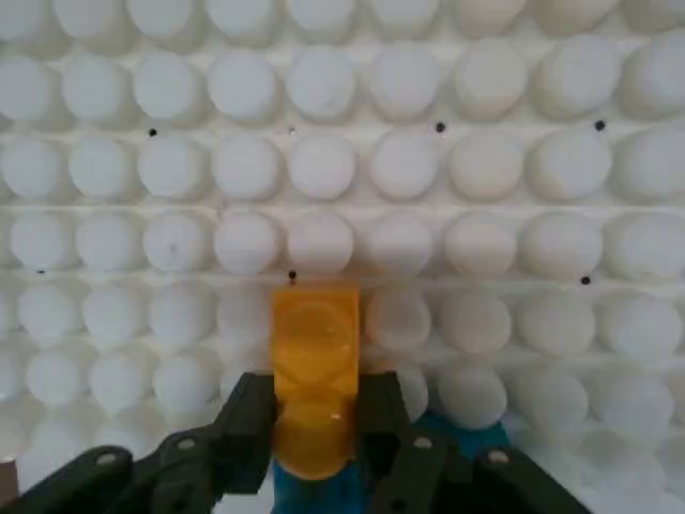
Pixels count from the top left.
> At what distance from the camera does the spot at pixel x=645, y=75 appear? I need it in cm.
14.6
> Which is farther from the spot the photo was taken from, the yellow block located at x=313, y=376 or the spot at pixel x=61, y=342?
spot at pixel x=61, y=342
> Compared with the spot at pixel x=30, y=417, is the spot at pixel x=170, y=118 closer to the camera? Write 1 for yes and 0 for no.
1
